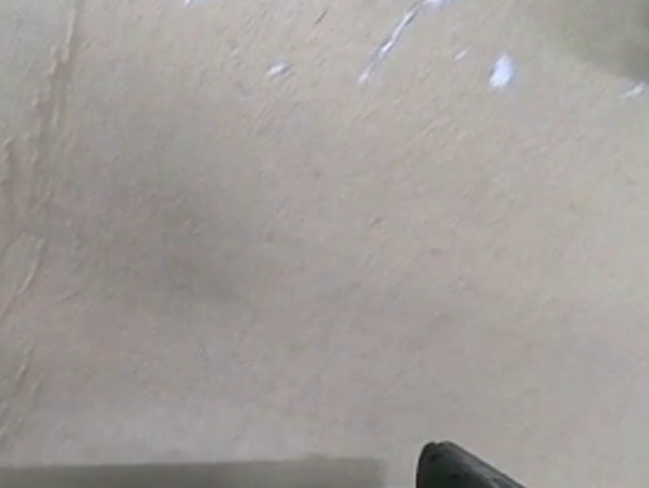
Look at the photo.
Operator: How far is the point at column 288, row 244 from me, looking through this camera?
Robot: 7.6 in
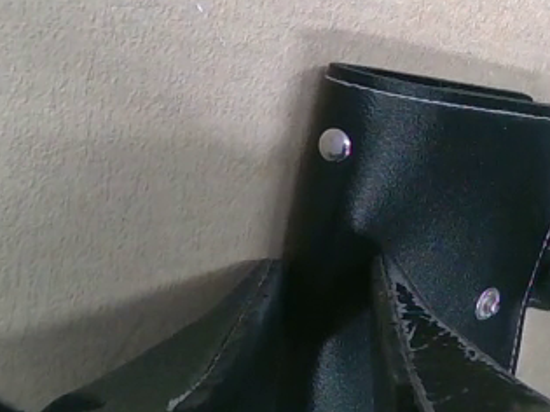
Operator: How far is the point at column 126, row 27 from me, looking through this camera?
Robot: 4.8 in
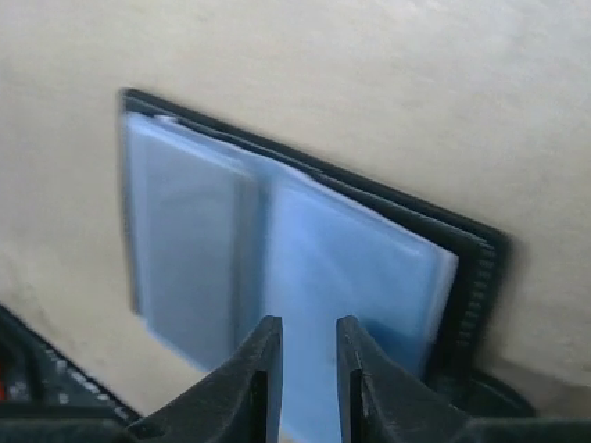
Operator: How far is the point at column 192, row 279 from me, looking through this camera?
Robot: 7.8 in
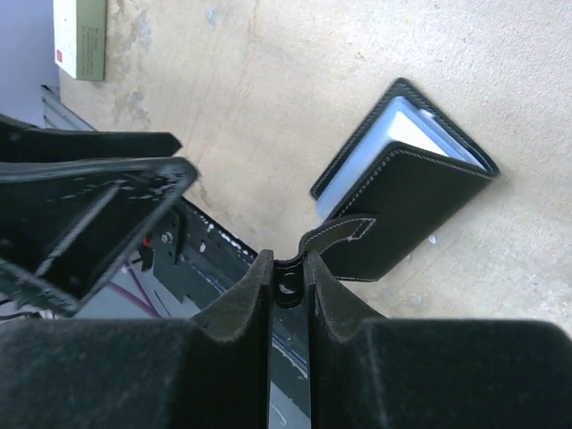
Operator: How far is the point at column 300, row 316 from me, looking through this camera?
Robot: 12.0 in
